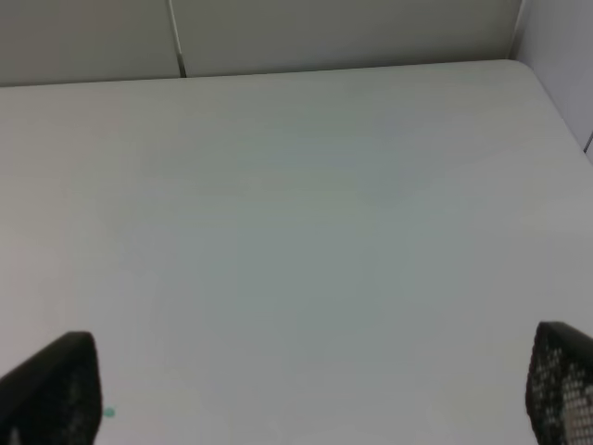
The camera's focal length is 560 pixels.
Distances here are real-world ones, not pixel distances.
Pixel (x=108, y=221) and pixel (x=73, y=44) sit about 259 millimetres from each other.
In this photo, of pixel (x=388, y=330) and pixel (x=470, y=166), the one closer to the camera is pixel (x=388, y=330).
The depth at pixel (x=373, y=425) is 373 millimetres.
Pixel (x=252, y=248) lies at roughly 474 millimetres from the camera.
